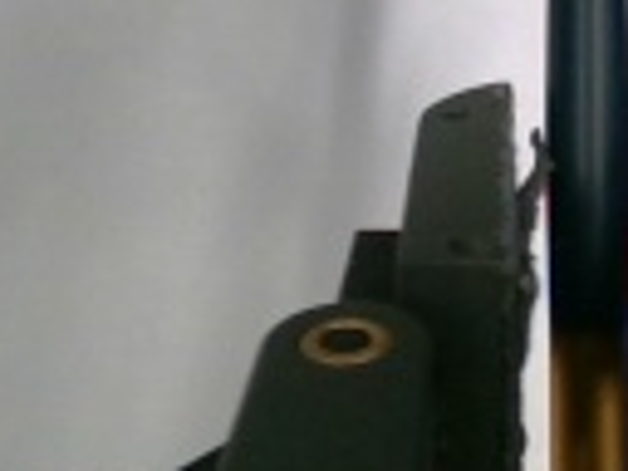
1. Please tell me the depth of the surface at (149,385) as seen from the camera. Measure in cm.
18.9 centimeters
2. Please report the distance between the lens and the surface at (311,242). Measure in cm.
18.9 centimeters
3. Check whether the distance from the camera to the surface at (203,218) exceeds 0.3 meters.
no
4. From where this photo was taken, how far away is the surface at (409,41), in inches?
7.5 inches
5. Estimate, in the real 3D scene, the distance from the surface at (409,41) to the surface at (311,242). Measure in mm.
40 millimeters
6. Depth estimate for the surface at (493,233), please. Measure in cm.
7.5 centimeters
